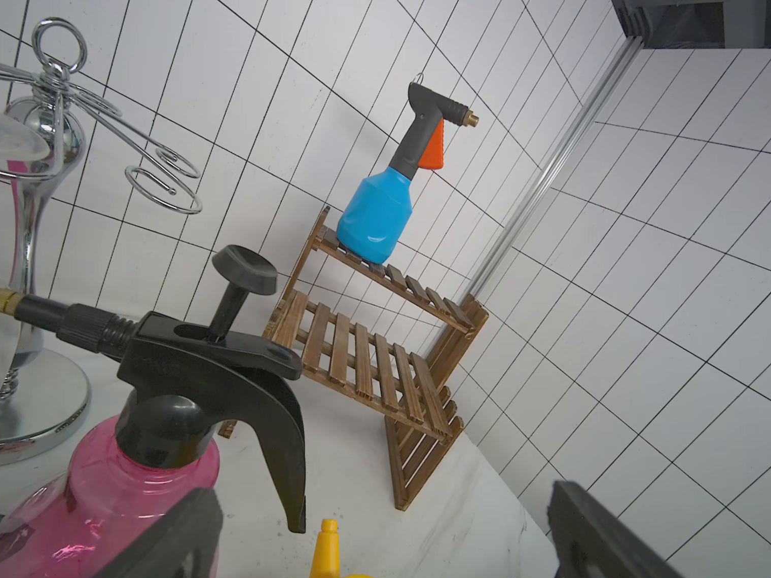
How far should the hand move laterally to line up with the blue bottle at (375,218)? Right 12 mm.
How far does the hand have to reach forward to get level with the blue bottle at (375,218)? 426 mm.
